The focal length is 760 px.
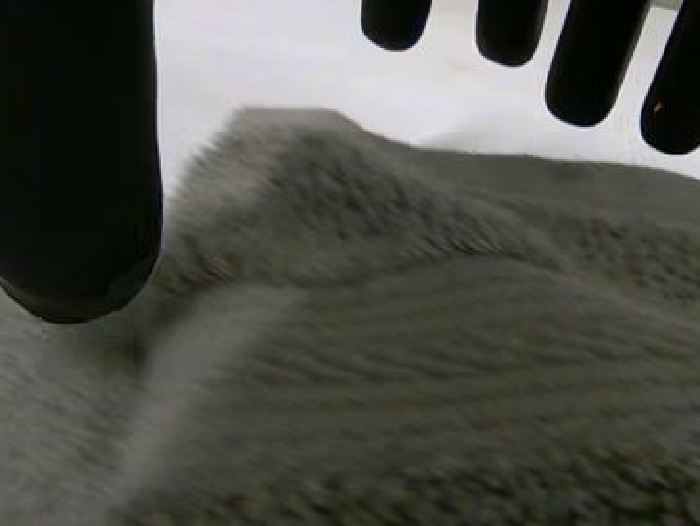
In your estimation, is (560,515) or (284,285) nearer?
(560,515)

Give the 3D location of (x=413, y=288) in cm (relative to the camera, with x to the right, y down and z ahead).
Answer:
(1.2, 0.5, 14.1)

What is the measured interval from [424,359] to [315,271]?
32 mm

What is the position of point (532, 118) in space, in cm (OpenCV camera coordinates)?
(6.2, -4.9, 25.1)

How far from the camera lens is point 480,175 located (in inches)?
7.75

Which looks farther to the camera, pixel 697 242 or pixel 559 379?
pixel 697 242

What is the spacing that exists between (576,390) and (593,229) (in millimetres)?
63

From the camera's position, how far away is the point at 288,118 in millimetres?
227

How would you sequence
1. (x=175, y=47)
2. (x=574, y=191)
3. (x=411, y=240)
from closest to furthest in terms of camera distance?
(x=411, y=240)
(x=574, y=191)
(x=175, y=47)

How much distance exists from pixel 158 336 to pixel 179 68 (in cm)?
15.1

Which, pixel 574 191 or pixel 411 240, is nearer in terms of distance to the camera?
pixel 411 240

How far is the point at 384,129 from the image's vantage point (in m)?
0.228

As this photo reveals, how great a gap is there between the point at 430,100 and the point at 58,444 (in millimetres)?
179

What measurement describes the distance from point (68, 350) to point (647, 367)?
9.6 centimetres

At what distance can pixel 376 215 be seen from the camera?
6.31 inches

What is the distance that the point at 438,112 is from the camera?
24.7 centimetres

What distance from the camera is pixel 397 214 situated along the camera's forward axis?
0.524 feet

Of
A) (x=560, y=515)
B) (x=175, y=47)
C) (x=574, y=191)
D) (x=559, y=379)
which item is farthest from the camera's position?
(x=175, y=47)

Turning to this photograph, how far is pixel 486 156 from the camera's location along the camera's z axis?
21.6 centimetres

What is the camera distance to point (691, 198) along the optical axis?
0.190 m

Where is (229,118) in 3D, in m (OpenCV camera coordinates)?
(-0.035, -0.043, 0.223)

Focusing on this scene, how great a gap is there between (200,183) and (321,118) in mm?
69

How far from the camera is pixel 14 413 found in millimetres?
116
